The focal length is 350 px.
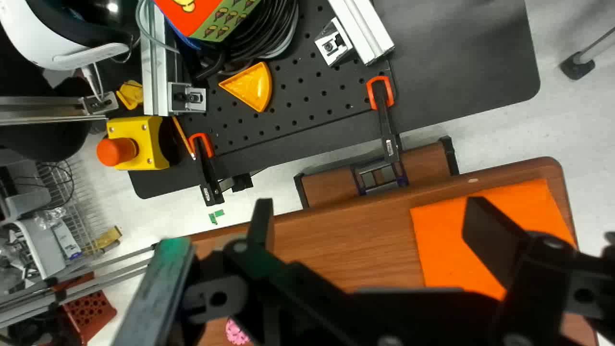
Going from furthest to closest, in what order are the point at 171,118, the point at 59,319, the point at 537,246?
the point at 59,319 > the point at 171,118 > the point at 537,246

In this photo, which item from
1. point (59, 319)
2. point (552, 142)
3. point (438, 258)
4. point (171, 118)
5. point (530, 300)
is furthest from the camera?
point (59, 319)

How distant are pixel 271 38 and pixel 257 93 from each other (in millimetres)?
74

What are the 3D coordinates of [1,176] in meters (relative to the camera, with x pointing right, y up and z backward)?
(-1.224, -0.006, -1.404)

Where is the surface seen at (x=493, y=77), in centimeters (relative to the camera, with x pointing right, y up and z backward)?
(22.2, 11.8, -42.6)

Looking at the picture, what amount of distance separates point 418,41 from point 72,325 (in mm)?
2026

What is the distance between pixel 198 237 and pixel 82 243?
4.785ft

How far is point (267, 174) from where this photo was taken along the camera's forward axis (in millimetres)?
1490

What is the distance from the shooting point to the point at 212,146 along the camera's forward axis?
54.5 cm

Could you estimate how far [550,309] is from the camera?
0.266 feet

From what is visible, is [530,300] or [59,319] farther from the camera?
[59,319]

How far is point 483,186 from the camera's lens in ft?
1.446

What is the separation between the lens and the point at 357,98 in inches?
18.21

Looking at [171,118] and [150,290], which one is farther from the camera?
[171,118]

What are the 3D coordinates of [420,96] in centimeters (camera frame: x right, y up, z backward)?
(14.2, 10.0, -45.1)

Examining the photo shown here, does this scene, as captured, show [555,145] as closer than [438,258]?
No

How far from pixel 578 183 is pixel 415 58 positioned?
3.511 ft

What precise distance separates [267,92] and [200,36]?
0.108 m

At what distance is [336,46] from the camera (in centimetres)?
44.1

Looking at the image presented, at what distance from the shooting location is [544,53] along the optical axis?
3.624 feet

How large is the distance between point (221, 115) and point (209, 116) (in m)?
0.020

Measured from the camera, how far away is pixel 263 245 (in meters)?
0.123

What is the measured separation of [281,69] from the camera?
482 mm
